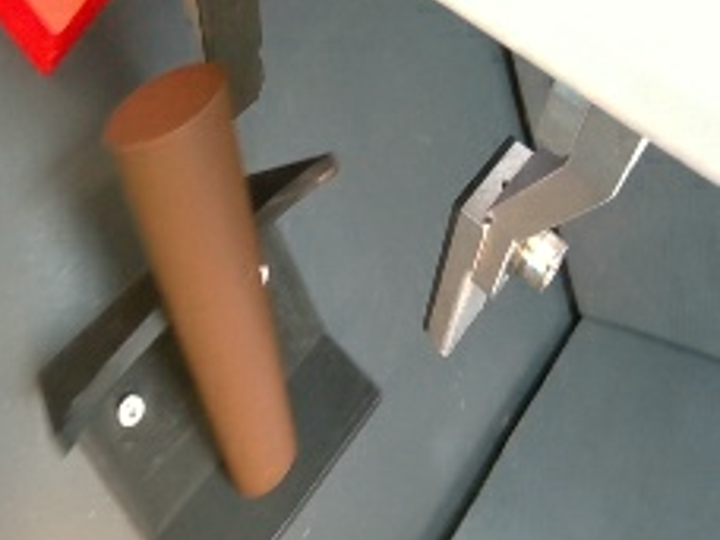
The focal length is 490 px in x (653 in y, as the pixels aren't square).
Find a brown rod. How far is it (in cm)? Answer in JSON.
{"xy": [175, 140], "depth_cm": 12.2}
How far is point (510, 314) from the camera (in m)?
0.368
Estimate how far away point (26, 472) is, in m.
0.203
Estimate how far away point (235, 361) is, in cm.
17.2
